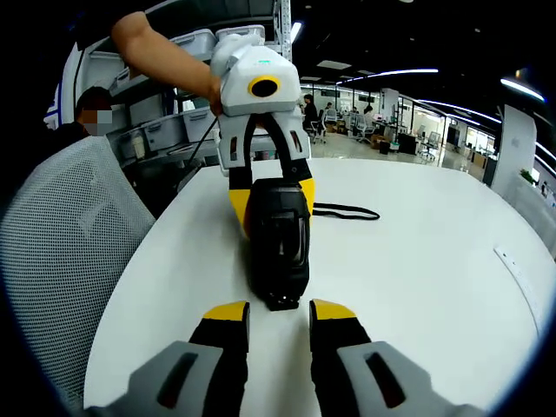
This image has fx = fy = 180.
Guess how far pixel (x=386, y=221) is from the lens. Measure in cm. about 24 centimetres
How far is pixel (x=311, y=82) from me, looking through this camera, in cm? about 500 centimetres
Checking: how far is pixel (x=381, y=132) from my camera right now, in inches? about 168 inches
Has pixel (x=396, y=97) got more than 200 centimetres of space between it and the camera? yes
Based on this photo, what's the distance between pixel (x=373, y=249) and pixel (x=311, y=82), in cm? about 669 centimetres
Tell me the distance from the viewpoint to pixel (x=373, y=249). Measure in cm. about 19 centimetres
